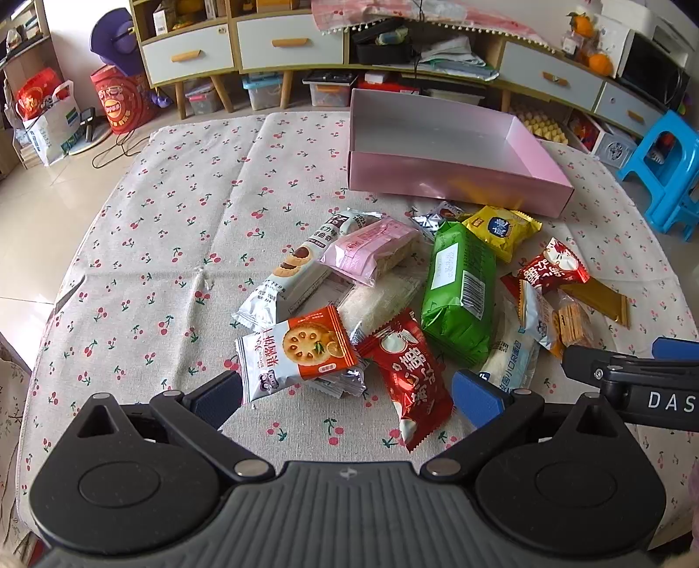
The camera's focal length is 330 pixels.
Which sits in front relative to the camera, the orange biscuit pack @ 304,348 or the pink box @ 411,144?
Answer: the orange biscuit pack
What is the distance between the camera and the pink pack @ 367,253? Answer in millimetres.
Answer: 217 millimetres
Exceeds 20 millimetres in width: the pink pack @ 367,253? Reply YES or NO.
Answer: YES
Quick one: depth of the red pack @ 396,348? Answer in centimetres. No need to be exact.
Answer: 20 centimetres
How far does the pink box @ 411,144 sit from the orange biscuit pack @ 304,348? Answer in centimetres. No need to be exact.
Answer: 31 centimetres
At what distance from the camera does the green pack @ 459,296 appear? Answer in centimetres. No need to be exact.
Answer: 21 centimetres
